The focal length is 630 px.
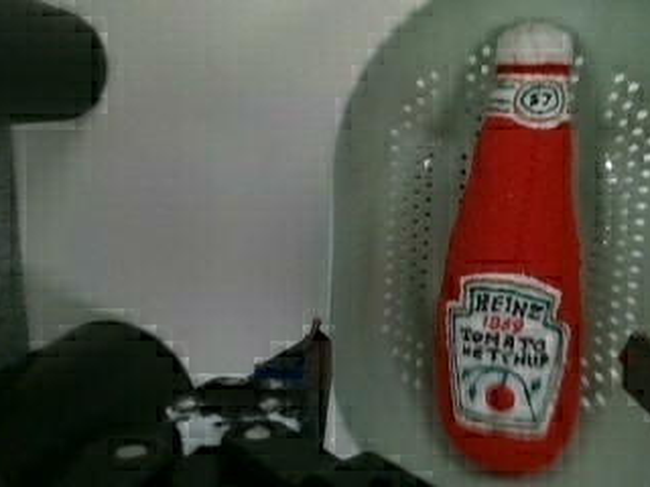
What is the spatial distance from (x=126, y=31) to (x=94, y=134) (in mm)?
54

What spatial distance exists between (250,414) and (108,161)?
0.797ft

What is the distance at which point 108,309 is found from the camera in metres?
0.325

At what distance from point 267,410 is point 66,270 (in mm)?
245

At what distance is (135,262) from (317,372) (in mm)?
217

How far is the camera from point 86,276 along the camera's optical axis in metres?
0.326

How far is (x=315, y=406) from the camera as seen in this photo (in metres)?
0.118

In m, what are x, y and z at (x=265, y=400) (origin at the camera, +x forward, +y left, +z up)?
(0.117, 0.011, -0.029)

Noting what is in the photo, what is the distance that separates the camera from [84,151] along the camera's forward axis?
32.3 cm

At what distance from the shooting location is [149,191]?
12.80 inches

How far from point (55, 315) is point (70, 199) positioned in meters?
0.059

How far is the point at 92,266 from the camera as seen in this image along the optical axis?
32.6 cm

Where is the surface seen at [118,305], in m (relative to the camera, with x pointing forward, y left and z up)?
(0.325, 0.104, -0.031)

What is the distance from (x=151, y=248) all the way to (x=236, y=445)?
23.9 cm

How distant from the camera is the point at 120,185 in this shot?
0.325m

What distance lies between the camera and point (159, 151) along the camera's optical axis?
324 millimetres

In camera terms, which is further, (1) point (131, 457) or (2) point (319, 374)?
(2) point (319, 374)

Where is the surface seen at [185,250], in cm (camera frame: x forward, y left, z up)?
(32.5, 7.1, -0.4)

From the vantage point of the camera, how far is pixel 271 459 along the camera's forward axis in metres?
0.096
